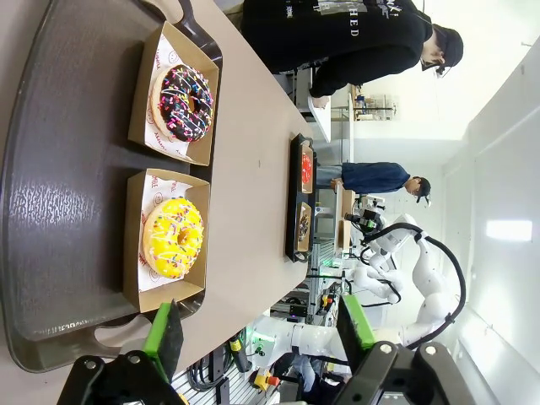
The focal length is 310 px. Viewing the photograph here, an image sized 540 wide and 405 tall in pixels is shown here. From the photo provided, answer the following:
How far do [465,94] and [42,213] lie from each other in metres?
4.857

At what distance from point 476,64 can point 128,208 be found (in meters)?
4.236

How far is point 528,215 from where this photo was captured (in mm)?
2152

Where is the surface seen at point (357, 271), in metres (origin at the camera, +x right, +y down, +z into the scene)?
(0.705, 0.520, 2.337)

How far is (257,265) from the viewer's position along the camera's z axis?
2.216 ft

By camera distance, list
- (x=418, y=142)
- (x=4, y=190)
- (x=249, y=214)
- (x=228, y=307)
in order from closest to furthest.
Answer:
(x=4, y=190) → (x=228, y=307) → (x=249, y=214) → (x=418, y=142)

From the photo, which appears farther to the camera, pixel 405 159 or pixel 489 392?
pixel 405 159

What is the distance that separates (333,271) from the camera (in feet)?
9.009

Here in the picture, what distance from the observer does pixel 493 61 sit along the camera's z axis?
2.579 m

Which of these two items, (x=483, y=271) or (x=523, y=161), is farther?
(x=483, y=271)

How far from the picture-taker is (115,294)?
0.282 m

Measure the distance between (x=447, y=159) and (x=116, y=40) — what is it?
5.121m

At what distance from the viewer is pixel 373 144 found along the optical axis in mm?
4662

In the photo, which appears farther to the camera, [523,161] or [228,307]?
[523,161]

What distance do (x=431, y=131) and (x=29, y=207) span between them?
5.041 meters

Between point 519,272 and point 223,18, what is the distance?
3193 mm

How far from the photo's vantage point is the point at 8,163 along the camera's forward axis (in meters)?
0.166

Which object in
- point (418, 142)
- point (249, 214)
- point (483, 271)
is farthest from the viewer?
point (418, 142)

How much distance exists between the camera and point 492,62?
2614 millimetres

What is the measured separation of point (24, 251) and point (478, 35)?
402.9cm

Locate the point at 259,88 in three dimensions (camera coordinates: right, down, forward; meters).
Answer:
(-0.021, -0.262, 0.645)

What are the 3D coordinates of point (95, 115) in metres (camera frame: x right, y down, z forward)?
(-0.164, -0.086, 0.248)

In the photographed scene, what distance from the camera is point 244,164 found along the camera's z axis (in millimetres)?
584
